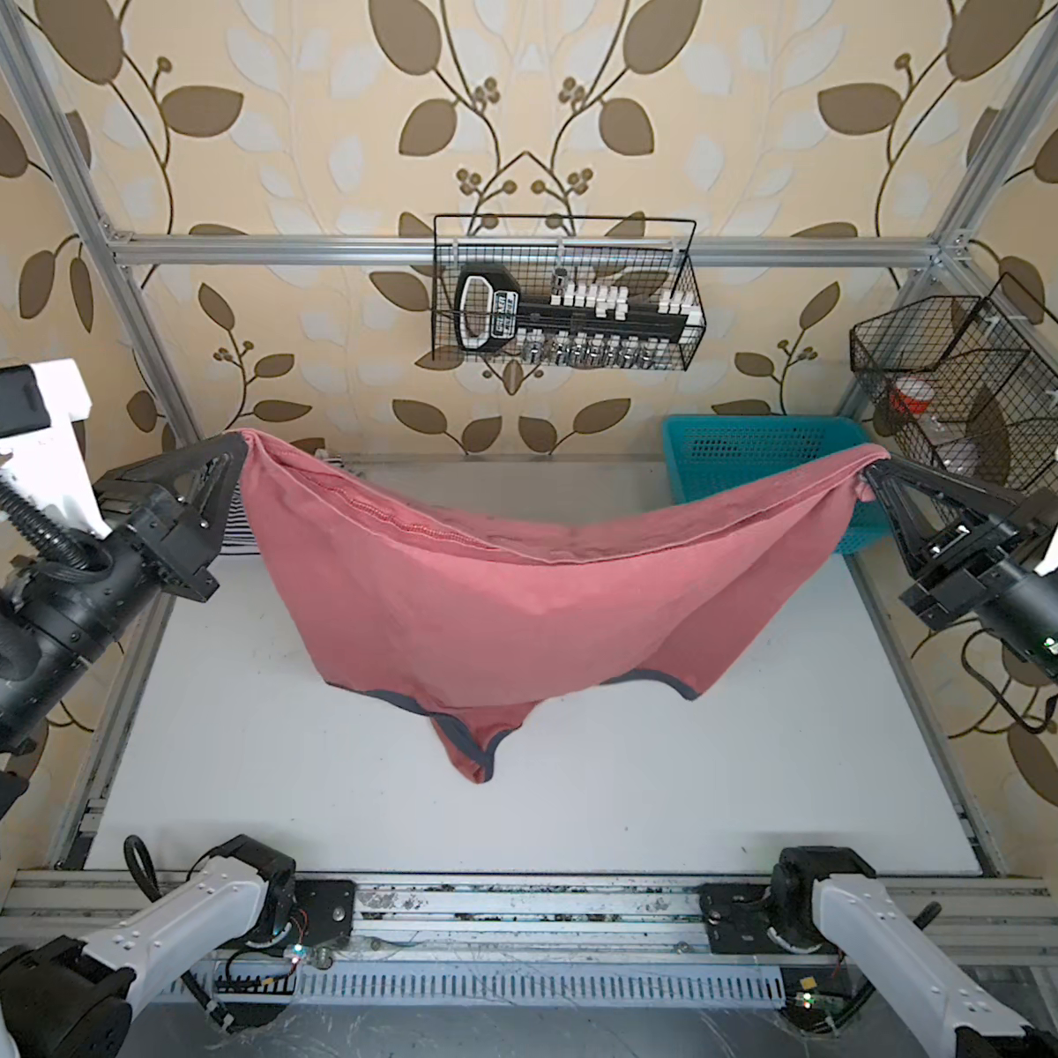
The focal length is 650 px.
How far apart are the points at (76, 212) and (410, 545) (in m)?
0.795
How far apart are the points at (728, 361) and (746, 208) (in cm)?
26.4
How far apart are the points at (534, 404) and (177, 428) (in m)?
0.648
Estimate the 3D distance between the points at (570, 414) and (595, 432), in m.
0.065
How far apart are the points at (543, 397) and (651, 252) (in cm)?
30.2
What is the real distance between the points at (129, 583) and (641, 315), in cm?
70.3
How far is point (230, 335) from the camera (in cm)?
106.2
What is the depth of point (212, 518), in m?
0.410
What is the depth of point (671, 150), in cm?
83.5
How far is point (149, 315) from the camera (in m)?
1.034
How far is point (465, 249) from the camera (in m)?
0.912
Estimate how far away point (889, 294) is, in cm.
100.4
